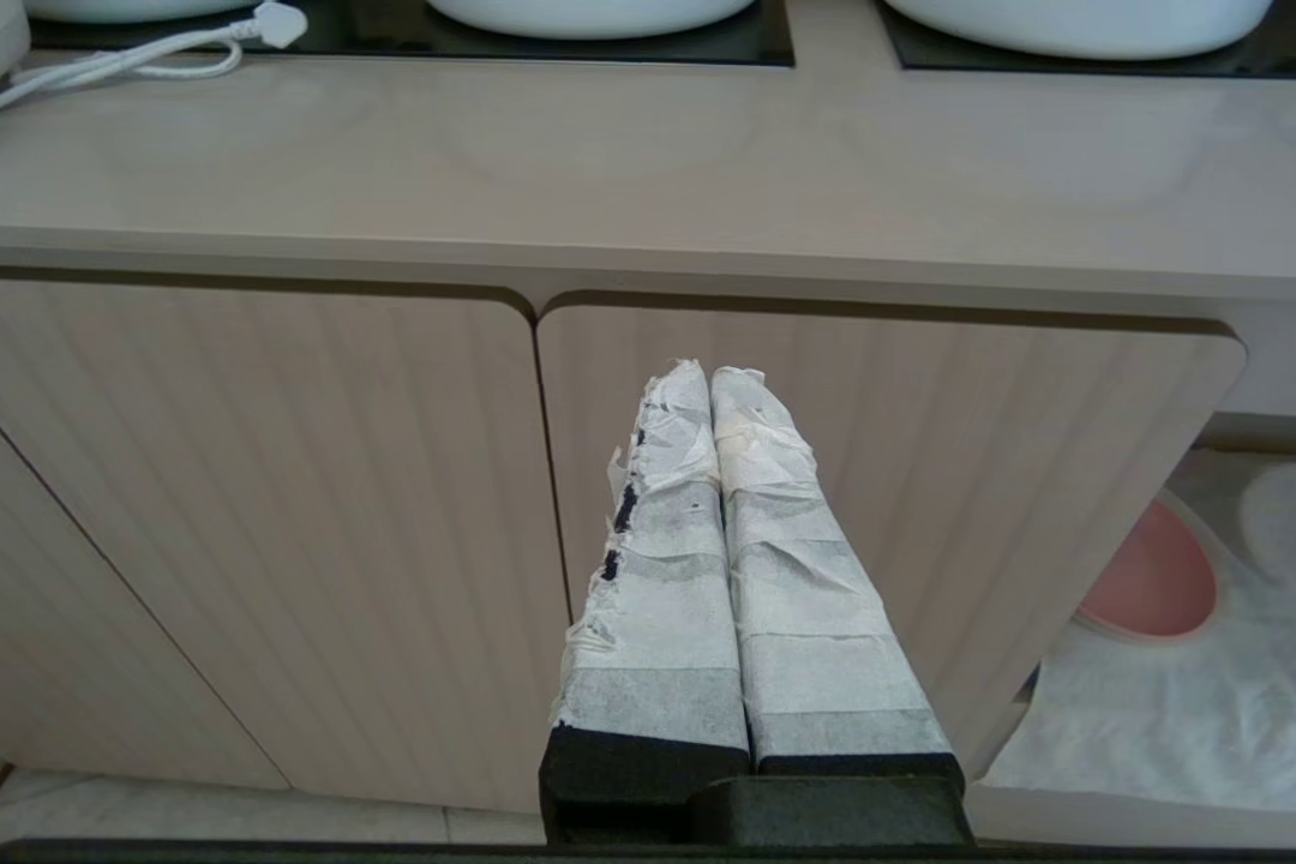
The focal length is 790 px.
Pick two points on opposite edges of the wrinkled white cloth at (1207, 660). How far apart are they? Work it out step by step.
Actual size ~ 39.6 cm
Edge pixels: (1195, 804), (1225, 454)
Size in pixels = sqrt((1225 - 1195)**2 + (804 - 454)**2) = 351 px
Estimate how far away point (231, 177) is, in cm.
48.4
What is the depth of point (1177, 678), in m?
0.733
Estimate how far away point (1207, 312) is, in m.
0.427
